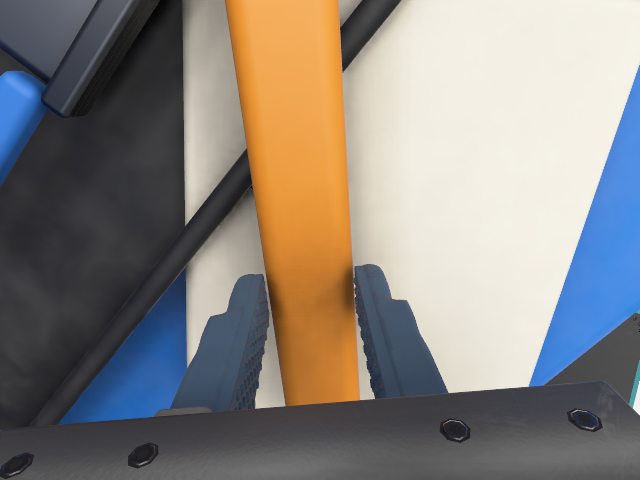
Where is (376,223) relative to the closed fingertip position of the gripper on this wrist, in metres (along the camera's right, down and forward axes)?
(0.031, -0.029, 0.038)

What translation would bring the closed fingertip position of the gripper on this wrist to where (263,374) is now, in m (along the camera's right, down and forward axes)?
(-0.028, 0.055, 0.068)

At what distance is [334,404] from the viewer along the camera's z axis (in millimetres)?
73

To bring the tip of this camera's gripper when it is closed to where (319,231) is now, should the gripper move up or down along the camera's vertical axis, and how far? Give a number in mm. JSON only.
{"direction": "up", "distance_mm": 24}

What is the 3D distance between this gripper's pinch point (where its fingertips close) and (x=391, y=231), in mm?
61

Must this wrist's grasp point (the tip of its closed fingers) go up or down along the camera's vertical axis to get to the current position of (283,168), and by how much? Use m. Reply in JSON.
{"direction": "up", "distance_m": 0.045}

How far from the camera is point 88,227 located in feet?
0.71

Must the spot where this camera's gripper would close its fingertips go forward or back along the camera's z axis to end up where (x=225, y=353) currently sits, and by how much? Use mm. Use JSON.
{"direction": "back", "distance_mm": 52}

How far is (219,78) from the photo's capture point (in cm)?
17.6

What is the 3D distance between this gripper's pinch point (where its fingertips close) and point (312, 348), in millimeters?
25

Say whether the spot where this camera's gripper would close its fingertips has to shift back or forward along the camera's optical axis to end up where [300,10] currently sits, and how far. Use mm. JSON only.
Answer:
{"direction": "back", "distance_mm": 42}

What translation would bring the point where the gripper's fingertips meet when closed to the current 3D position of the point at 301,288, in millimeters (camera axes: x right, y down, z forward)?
(-4, -2, -5)

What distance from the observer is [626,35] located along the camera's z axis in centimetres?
17.3

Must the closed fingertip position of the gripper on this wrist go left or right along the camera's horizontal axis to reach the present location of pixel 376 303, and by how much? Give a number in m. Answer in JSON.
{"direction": "right", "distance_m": 0.021}

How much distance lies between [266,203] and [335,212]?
25mm

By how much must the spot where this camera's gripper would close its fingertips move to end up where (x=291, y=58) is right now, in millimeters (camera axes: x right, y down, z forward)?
(-5, -76, -37)

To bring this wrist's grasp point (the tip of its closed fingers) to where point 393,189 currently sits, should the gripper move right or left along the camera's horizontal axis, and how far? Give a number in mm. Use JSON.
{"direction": "right", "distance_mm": 38}

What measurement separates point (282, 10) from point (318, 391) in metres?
0.15

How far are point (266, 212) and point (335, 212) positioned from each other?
2.5 cm

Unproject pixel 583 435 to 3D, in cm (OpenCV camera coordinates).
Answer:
(4.0, 3.0, 6.3)
